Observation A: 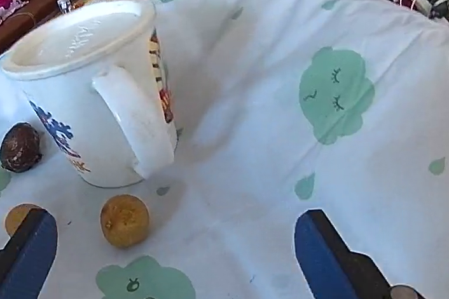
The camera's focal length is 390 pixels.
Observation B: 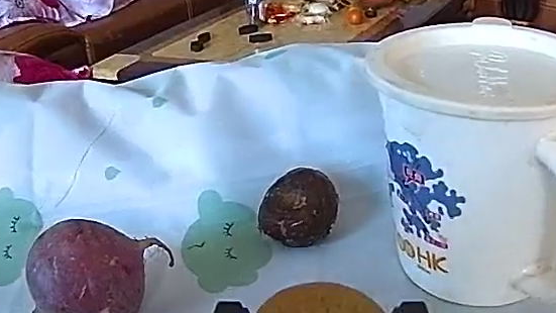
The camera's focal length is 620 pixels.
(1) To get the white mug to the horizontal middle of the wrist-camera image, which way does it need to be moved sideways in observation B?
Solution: left
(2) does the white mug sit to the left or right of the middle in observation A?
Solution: left
